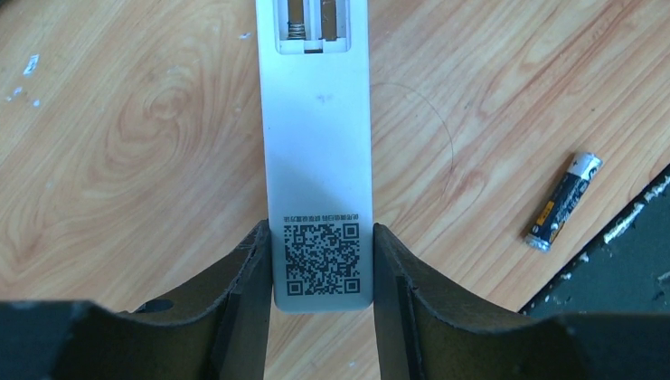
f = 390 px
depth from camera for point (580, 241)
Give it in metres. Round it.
around 0.17 m
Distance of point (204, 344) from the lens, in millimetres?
around 56 mm
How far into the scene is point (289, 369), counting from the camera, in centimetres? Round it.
around 17 cm
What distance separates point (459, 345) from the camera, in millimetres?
around 51 mm
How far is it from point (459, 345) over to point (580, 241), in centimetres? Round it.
around 15 cm
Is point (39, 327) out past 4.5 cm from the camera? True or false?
false
